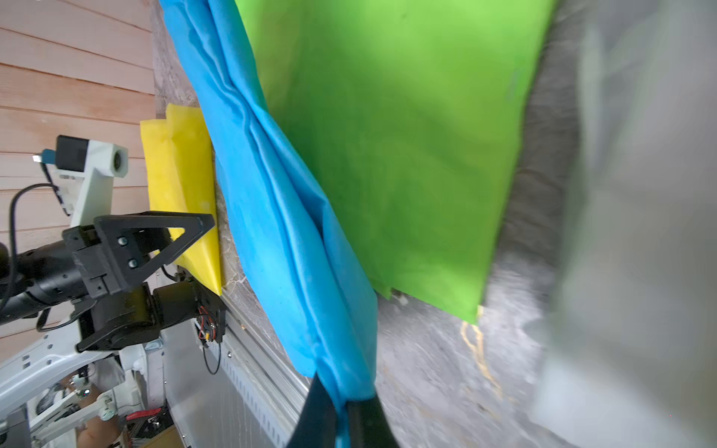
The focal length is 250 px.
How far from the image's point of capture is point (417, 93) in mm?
128

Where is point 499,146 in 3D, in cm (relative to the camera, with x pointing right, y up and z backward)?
(7.0, 3.3, -11.6)

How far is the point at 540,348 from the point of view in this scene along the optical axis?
5.05 inches

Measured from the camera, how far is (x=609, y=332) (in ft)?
0.297

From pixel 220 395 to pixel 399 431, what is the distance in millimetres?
432

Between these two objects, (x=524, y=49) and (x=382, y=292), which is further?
(x=382, y=292)

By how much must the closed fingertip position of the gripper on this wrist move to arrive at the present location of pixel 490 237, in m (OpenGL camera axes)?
(0.071, 0.043, -0.032)

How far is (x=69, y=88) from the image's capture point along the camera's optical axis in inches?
18.76

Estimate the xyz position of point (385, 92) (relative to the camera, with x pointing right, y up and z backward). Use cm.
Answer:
(2.1, 6.7, -13.9)

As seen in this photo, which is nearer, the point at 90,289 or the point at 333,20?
the point at 333,20

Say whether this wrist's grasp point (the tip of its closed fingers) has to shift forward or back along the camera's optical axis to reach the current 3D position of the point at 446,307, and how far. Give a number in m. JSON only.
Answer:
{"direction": "forward", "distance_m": 0.056}

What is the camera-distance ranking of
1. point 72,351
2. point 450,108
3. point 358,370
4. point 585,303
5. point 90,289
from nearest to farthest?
point 358,370 < point 585,303 < point 450,108 < point 90,289 < point 72,351

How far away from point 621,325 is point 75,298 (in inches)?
16.97

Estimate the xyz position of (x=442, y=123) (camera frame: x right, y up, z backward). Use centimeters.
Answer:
(4.7, 4.6, -12.5)

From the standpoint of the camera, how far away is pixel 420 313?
0.567ft

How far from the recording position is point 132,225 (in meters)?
0.229

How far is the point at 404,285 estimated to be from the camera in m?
0.165

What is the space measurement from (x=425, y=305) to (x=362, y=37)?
0.520 ft

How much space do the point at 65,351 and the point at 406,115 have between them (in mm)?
476

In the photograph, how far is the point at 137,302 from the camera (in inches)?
13.96

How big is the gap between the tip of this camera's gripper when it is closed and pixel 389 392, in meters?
0.135

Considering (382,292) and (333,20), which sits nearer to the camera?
(333,20)

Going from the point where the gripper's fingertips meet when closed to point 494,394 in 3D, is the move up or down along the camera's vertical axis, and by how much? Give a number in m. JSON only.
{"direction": "down", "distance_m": 0.044}

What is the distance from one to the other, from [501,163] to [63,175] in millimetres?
370

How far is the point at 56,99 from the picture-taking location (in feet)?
1.543

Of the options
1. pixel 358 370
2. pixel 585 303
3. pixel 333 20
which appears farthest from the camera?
pixel 333 20
